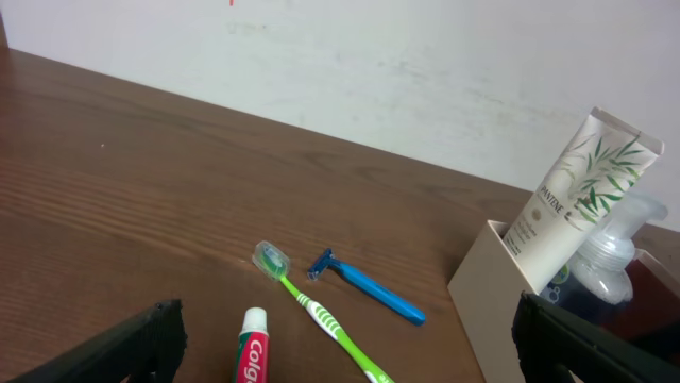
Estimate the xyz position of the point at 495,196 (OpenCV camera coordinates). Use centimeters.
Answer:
(26.5, 0.6, 59.8)

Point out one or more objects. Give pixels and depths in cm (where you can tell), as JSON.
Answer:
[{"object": "clear pump bottle", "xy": [610, 261]}, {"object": "white tube", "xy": [579, 202], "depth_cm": 24.6}]

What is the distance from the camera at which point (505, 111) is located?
1.897 ft

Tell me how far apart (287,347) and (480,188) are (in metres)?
0.463

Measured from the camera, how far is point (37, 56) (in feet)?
1.870

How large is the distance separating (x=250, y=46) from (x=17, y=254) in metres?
0.410

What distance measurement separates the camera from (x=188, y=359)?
0.778 feet

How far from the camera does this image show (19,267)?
0.849ft

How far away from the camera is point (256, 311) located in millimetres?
261

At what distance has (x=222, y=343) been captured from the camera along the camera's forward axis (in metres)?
0.253

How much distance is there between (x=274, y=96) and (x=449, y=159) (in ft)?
1.087

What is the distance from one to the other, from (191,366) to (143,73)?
0.526 meters

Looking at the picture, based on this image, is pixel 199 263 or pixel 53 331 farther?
pixel 199 263

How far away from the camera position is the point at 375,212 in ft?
1.492

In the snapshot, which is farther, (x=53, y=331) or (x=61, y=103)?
(x=61, y=103)

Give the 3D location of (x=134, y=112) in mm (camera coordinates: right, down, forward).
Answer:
(-306, -118, 501)

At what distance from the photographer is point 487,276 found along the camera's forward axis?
1.019 feet
